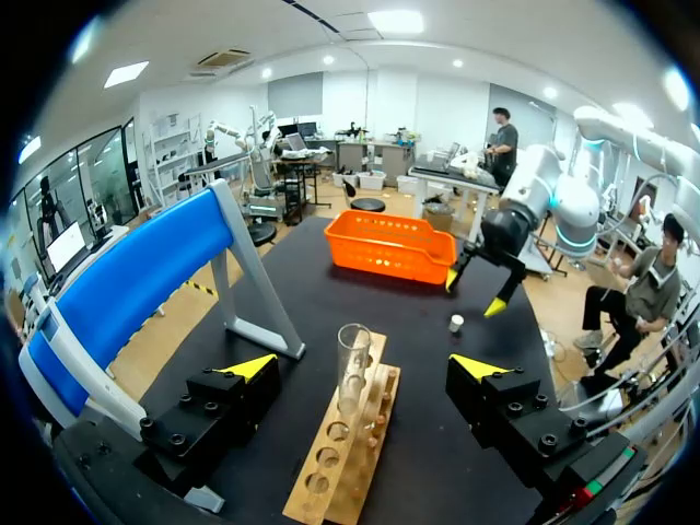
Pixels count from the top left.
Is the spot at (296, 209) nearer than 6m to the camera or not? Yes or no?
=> yes
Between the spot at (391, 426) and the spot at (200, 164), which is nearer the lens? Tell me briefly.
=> Should be the spot at (391, 426).
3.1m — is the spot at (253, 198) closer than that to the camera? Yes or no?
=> yes
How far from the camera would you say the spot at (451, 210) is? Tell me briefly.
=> I'd estimate 2.25m.
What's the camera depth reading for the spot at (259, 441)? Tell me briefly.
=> Around 0.23m.
